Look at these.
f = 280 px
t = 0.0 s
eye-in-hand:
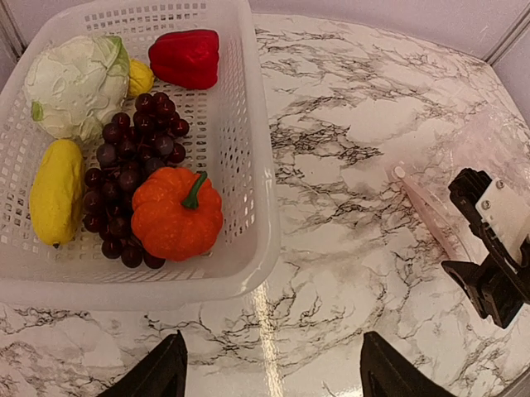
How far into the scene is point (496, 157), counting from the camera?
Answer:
~40.8 centimeters.
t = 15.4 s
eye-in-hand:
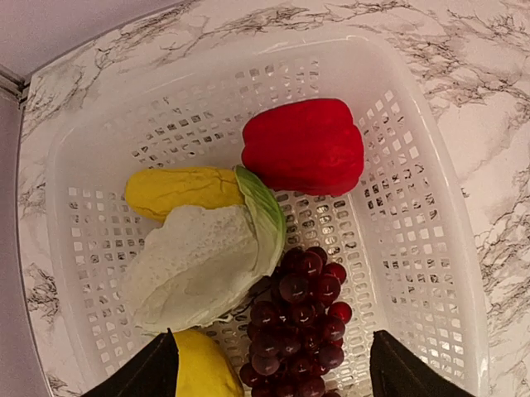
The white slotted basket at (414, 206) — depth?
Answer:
~16.8 centimeters.
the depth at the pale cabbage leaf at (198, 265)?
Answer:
~13.6 centimeters.
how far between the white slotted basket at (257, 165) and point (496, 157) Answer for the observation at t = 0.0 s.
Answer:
~49.5 centimeters.
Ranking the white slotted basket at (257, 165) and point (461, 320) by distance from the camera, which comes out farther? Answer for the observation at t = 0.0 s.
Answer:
Point (461, 320).
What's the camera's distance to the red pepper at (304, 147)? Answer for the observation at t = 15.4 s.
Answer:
~18.8 centimeters.
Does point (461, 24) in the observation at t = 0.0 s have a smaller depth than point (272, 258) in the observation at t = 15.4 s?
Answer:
No.
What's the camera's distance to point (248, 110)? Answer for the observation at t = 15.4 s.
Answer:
~20.4 centimeters.
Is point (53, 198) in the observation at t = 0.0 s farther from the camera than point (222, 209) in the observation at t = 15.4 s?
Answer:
Yes.
